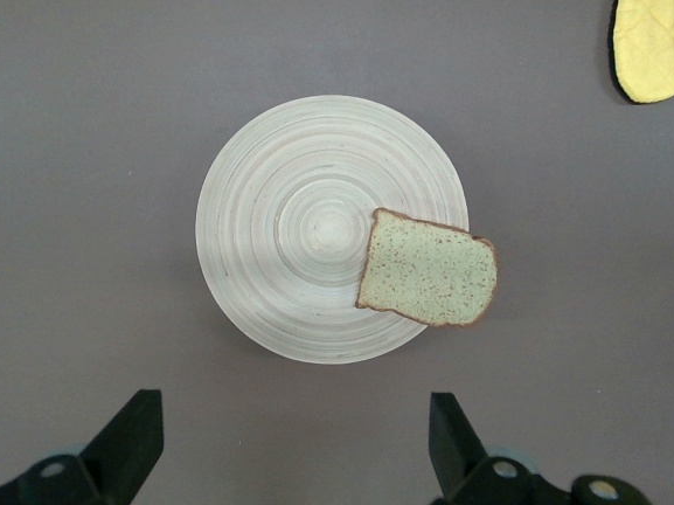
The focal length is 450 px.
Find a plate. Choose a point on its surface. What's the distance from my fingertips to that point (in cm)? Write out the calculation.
Where the fingertips would meet: pixel (298, 400), depth: about 16.4 cm
Plate: pixel (289, 236), depth: about 52.8 cm
Forward = object depth - fingertip depth = 52.8 - 16.4 = 36.4 cm
Right of the fingertips: about -3.4 cm
Down from the fingertips: about -5.4 cm
Total distance = sqrt(forward^2 + right^2 + down^2) = sqrt(36.4^2 + (-3.4)^2 + (-5.4)^2) = 37.0 cm
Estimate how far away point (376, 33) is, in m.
0.50
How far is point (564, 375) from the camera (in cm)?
55.7
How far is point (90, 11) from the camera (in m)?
0.50
